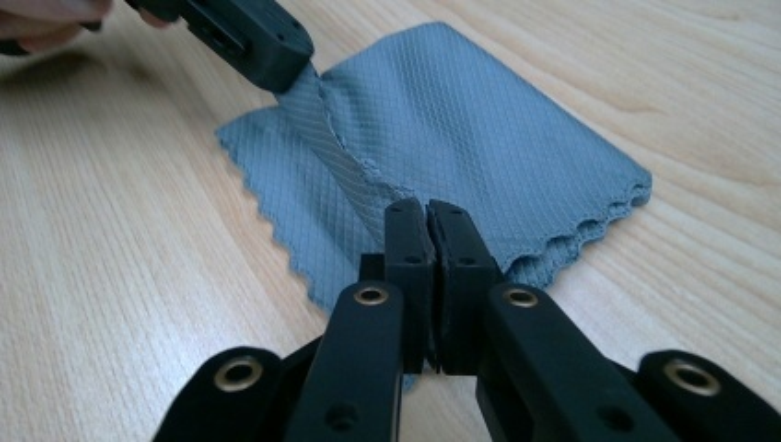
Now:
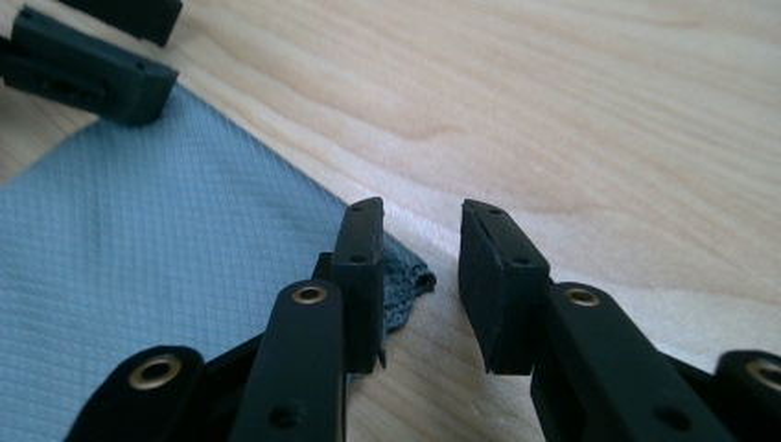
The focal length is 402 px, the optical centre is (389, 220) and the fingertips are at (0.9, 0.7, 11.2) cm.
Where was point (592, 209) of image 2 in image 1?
[777, 186]
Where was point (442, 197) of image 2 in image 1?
[648, 153]
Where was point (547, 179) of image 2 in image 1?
[739, 159]
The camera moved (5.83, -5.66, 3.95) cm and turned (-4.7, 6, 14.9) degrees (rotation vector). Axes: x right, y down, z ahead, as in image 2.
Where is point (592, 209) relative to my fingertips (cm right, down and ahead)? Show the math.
Match in image 1: (777, 186)
Lens distortion: small
With the camera's turn undone = (777, 186) rotated by (4.7, -6, -14.9) degrees = (686, 70)
Shift in y = 70 - 209 = -139 px
Pixels from centre = 70 - 220 = -150 px
Depth = (focal length × move down - pixels from centre × move ahead) / shift = (402 × (-5.66) - (-150) × 3.95) / (-139) = (-2275.32 - (-592.5)) / (-139) = -1682.82 / (-139) = 12.1 cm
Right of the camera = (x - centre x) × depth / focal length = (592 - 389) × 12.1 / 402 = 6.1 cm
Down from the camera = (y - centre y) × depth / focal length = (209 - 220) × 12.1 / 402 = -0.3 cm
Offset = (right, down, depth) - fingertips = (6.1, -0.3, 12.1) - (0.9, 0.7, 11.2) = (5.2, -1.0, 0.9) cm
Is that point where the fingertips would close? no
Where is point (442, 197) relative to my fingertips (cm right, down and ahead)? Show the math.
Match in image 1: (648, 153)
Lens distortion: small
With the camera's turn undone = (648, 153) rotated by (4.7, -6, -14.9) degrees = (569, 66)
Shift in y = 66 - 197 = -131 px
Pixels from centre = 66 - 220 = -154 px
Depth = (focal length × move down - pixels from centre × move ahead) / shift = (402 × (-5.66) - (-154) × 3.95) / (-131) = (-2275.32 - (-608.3)) / (-131) = -1667.02 / (-131) = 12.7 cm
Right of the camera = (x - centre x) × depth / focal length = (442 - 389) × 12.7 / 402 = 1.7 cm
Down from the camera = (y - centre y) × depth / focal length = (197 - 220) × 12.7 / 402 = -0.7 cm
Offset = (right, down, depth) - fingertips = (1.7, -0.7, 12.7) - (0.9, 0.7, 11.2) = (0.8, -1.4, 1.5) cm
Is that point where the fingertips would close? no
